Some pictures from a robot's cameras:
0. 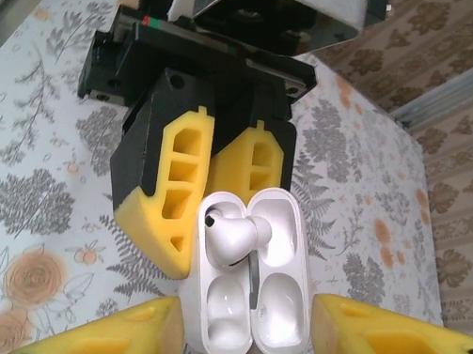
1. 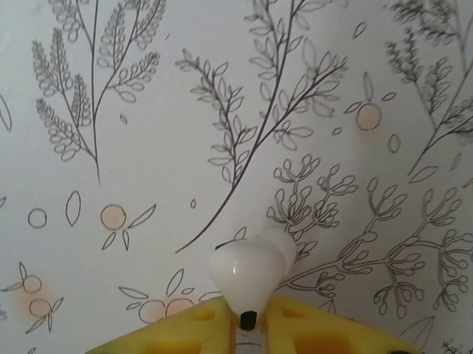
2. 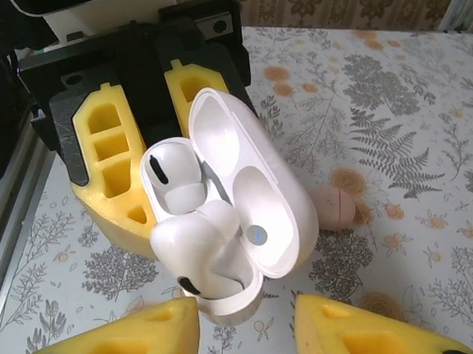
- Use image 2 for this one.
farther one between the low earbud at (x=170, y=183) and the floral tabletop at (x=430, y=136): the floral tabletop
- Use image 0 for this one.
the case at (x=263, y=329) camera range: 12.5 cm
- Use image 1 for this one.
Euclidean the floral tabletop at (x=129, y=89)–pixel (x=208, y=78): 2.4 cm
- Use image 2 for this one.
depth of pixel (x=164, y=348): 6.6 cm
